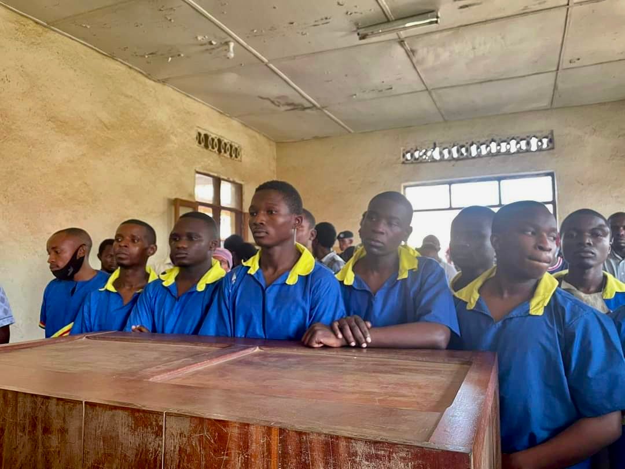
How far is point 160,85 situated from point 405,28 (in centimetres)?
264

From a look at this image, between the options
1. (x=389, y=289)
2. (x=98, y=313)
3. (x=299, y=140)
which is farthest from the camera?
(x=299, y=140)

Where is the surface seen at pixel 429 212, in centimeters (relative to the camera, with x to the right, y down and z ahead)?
(165, -31, 638)

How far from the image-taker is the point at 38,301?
3.61m

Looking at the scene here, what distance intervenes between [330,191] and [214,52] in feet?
10.0

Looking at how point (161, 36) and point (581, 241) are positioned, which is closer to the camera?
point (581, 241)

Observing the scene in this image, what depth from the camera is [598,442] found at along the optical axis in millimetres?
1118

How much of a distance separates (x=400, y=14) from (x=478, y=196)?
3243 mm

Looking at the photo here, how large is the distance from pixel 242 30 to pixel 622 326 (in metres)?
3.47

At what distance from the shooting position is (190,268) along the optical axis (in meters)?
2.13

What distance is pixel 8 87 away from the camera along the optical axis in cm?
336

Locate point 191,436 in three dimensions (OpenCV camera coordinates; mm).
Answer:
(-164, 272, 612)

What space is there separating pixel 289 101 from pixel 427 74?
1.64 m

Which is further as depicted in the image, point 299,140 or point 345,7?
point 299,140

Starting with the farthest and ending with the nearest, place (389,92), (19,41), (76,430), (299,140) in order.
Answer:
(299,140)
(389,92)
(19,41)
(76,430)

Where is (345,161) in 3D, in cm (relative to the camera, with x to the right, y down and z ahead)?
(49, -109, 675)

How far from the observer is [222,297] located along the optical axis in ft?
5.82

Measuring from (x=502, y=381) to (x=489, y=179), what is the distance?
210 inches

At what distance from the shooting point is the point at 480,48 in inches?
162

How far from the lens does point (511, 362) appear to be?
1.24m

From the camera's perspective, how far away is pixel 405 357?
1.08 meters

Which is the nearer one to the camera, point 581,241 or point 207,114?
point 581,241

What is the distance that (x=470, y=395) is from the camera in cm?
73
